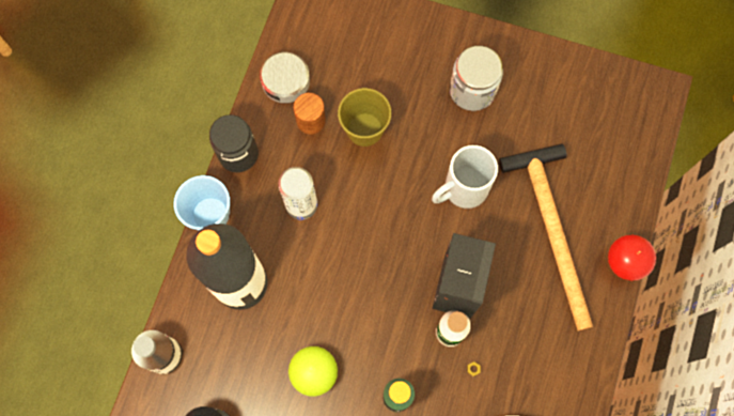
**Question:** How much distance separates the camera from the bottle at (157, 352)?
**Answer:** Roughly 4.3 feet.

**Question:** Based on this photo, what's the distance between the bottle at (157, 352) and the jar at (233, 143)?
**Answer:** I'd say 1.1 feet.

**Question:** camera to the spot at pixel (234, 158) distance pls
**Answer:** Looks like 4.7 feet.

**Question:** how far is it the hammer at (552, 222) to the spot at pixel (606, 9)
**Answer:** Roughly 3.4 feet in a straight line.

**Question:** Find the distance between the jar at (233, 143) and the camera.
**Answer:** Roughly 4.6 feet.

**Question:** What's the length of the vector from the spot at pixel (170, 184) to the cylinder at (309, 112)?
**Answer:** 2.7 feet

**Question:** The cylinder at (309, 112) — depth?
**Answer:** The cylinder at (309, 112) sits about 4.8 feet away.

